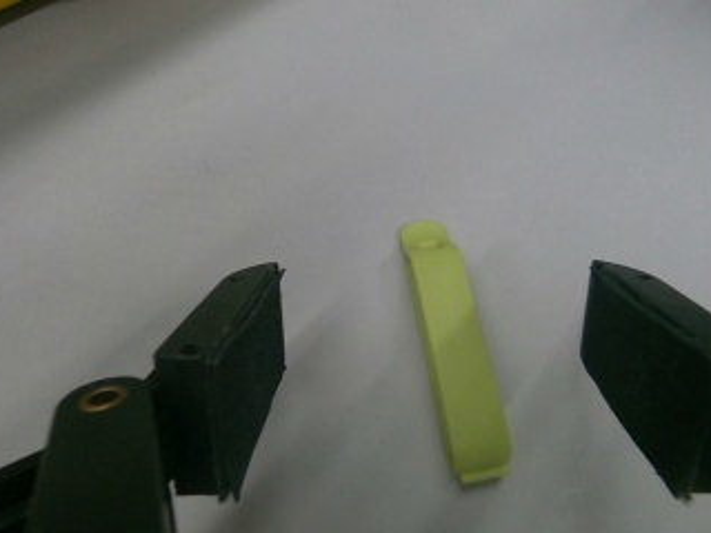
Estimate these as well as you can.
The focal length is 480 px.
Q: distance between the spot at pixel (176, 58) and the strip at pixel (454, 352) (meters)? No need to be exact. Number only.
0.14

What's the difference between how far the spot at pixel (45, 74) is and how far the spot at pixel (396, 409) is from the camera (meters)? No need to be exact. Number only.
0.05

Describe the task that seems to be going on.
The open gripper seems to be getting ready to pick up the yellow-green clip-like object.

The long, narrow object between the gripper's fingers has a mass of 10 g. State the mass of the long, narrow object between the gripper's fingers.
Its mass is 10 g.

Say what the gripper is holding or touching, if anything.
Nothing

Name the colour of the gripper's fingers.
Black

